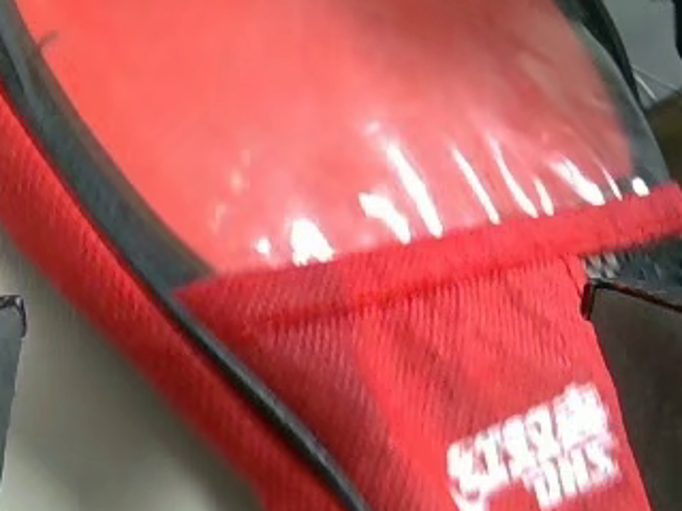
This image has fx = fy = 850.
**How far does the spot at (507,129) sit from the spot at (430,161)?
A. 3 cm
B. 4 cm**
A. 3 cm

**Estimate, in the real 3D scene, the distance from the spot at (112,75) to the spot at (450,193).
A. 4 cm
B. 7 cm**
B. 7 cm

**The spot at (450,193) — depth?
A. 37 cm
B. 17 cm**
B. 17 cm

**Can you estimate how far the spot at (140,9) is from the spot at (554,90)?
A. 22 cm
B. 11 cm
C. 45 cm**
B. 11 cm

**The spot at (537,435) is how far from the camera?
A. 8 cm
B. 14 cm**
B. 14 cm

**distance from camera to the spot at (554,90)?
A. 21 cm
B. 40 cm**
A. 21 cm

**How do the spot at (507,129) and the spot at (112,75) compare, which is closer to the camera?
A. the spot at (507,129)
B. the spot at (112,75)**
B. the spot at (112,75)

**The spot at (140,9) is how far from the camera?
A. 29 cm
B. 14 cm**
B. 14 cm

